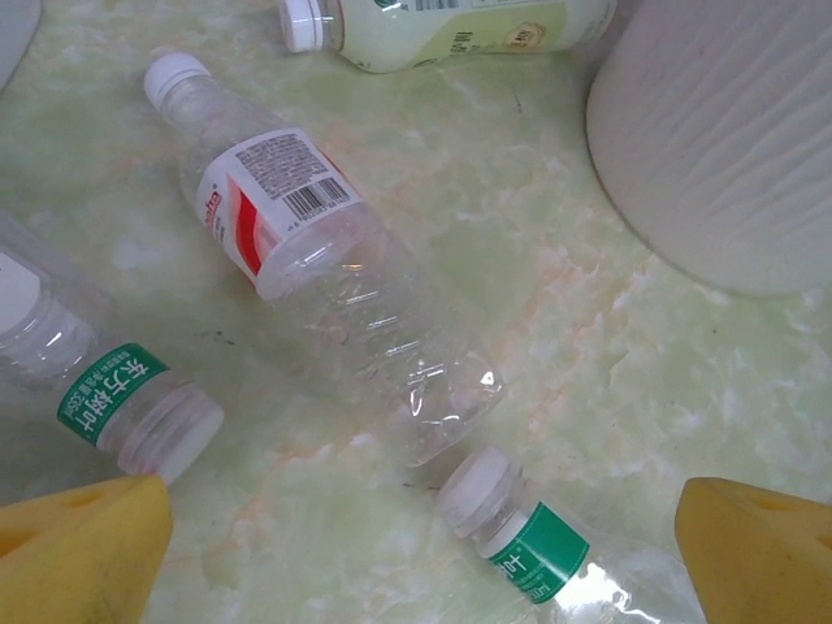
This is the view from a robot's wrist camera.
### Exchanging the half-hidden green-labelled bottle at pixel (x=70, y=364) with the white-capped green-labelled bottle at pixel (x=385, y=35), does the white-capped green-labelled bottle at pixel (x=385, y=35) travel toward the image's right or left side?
left

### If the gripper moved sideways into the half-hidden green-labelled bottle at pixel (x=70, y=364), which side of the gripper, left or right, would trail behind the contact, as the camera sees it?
right

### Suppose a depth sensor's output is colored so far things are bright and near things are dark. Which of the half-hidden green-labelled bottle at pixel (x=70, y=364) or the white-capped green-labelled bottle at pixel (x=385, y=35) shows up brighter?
the white-capped green-labelled bottle

